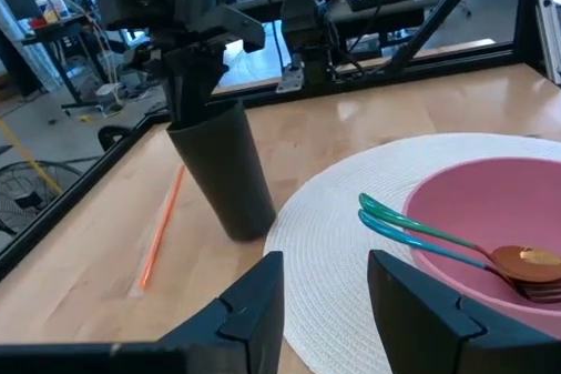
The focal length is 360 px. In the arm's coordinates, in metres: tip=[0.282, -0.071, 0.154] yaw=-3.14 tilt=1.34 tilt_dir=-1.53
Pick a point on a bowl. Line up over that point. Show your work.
Bowl: pixel (509, 220)
Going straight down, the gripper lands: below the image
Offset right in the image ≈ 0.149 m
Offset up in the image ≈ 0.153 m
Image right, in the arm's axes = (cos(yaw), sin(yaw)) = (cos(-3.14), sin(-3.14)) = (-1.000, -0.002)
Image up, in the arm's axes = (-sin(yaw), cos(yaw)) = (0.002, -1.000)
Move = offset right · image right + offset up · image up = 0.149 · (-1.000, -0.002) + 0.153 · (0.002, -1.000) = (-0.149, -0.153) m
Goal = tip + move = (0.282, -0.071) + (-0.149, -0.153) = (0.133, -0.224) m
Distance to move = √((-0.149)² + (-0.153)²) = 0.214 m
Lined up already (within 0.02 m)? 0.214 ≥ 0.02, so no
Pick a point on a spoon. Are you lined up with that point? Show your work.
Spoon: pixel (531, 263)
Going straight down, the gripper lands: below the image
Offset right in the image ≈ 0.147 m
Offset up in the image ≈ 0.113 m
Image right, in the arm's axes = (cos(yaw), sin(yaw)) = (cos(-3.14), sin(-3.14)) = (-1.000, -0.002)
Image up, in the arm's axes = (-sin(yaw), cos(yaw)) = (0.002, -1.000)
Move = offset right · image right + offset up · image up = 0.147 · (-1.000, -0.002) + 0.113 · (0.002, -1.000) = (-0.147, -0.113) m
Goal = tip + move = (0.282, -0.071) + (-0.147, -0.113) = (0.135, -0.184) m
Distance to move = √((-0.147)² + (-0.113)²) = 0.185 m
Lined up (within 0.02 m)? 0.185 ≥ 0.02, so no
